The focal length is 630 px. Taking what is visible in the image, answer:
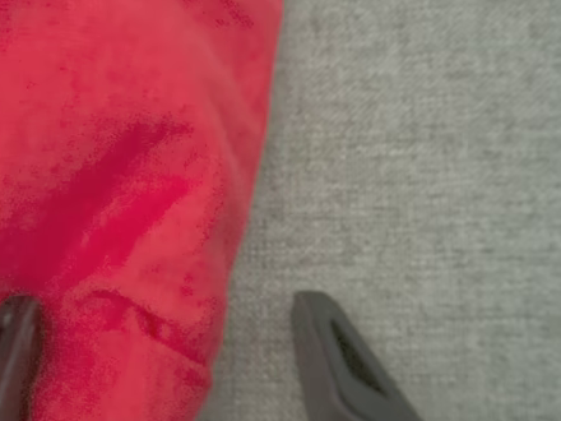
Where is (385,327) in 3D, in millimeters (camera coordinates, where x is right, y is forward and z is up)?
(16, 103, -18)

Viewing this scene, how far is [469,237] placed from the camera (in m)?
0.107

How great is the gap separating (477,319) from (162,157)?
53 mm

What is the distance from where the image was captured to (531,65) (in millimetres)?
117

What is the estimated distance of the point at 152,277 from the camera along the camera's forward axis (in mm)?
89

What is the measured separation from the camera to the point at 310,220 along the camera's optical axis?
109mm

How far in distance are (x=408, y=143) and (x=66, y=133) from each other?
0.057m

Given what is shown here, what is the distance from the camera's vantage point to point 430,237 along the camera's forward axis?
0.107 metres

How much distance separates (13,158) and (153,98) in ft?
0.075

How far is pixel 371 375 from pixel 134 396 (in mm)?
33

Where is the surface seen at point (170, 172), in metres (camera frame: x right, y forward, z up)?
(-0.016, 0.093, 0.006)

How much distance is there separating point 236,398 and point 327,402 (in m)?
0.020

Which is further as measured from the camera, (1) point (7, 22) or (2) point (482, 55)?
(2) point (482, 55)

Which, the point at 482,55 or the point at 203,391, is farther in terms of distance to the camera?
the point at 482,55

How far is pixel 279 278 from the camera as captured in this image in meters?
0.106

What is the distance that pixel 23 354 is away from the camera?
8.7 cm

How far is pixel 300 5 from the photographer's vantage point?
0.125m

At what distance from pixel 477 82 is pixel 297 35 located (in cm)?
3.2

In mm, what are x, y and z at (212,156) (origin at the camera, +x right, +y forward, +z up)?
(-10, 93, 8)

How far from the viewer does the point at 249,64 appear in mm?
107
